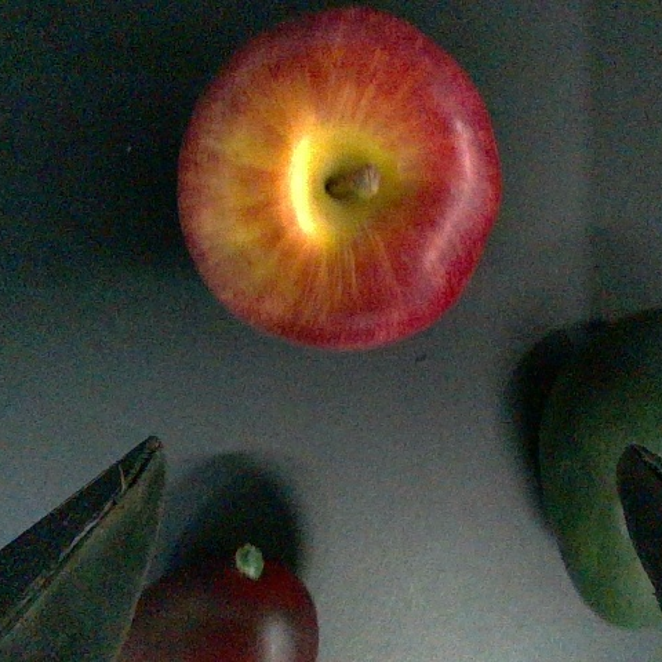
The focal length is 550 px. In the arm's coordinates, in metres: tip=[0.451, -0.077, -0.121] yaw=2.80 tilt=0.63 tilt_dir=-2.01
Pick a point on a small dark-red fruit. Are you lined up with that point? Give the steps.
Small dark-red fruit: pixel (224, 614)
Spot straight below the gripper: (349, 429)
Error right in the image ≈ -0.036 m
Error up in the image ≈ -0.049 m
Image right, in the arm's axes = (cos(yaw), sin(yaw)) = (cos(2.80), sin(2.80)) = (-0.942, 0.335)
Image up, in the arm's axes = (-sin(yaw), cos(yaw)) = (-0.335, -0.942)
Move = error right × image right + error up × image up = -0.036 × (-0.942, 0.335) + (-0.049) × (-0.335, -0.942) = (0.050, 0.034) m
Target = tip + move = (0.451, -0.077) + (0.050, 0.034) = (0.501, -0.043) m
Distance to move = √(0.050² + 0.034²) = 0.060 m
Lined up (within 0.02 m)? 0.060 ≥ 0.02, so no
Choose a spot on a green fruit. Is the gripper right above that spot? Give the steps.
Green fruit: pixel (654, 392)
Spot straight below the gripper: (349, 429)
Error right in the image ≈ 0.078 m
Error up in the image ≈ 0.014 m
Image right, in the arm's axes = (cos(yaw), sin(yaw)) = (cos(2.80), sin(2.80)) = (-0.942, 0.335)
Image up, in the arm's axes = (-sin(yaw), cos(yaw)) = (-0.335, -0.942)
Move = error right × image right + error up × image up = 0.078 × (-0.942, 0.335) + 0.014 × (-0.335, -0.942) = (-0.078, 0.013) m
Target = tip + move = (0.451, -0.077) + (-0.078, 0.013) = (0.373, -0.064) m
Distance to move = √((-0.078)² + 0.013²) = 0.079 m
Lined up (within 0.02 m)? 0.079 ≥ 0.02, so no
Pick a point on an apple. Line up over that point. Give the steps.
Apple: pixel (339, 177)
Spot straight below the gripper: (349, 429)
Error right in the image ≈ -0.010 m
Error up in the image ≈ 0.057 m
Image right, in the arm's axes = (cos(yaw), sin(yaw)) = (cos(2.80), sin(2.80)) = (-0.942, 0.335)
Image up, in the arm's axes = (-sin(yaw), cos(yaw)) = (-0.335, -0.942)
Move = error right × image right + error up × image up = -0.010 × (-0.942, 0.335) + 0.057 × (-0.335, -0.942) = (-0.010, -0.057) m
Target = tip + move = (0.451, -0.077) + (-0.010, -0.057) = (0.441, -0.134) m
Distance to move = √((-0.010)² + (-0.057)²) = 0.058 m
Lined up to begin with (within 0.02 m)? 0.058 ≥ 0.02, so no
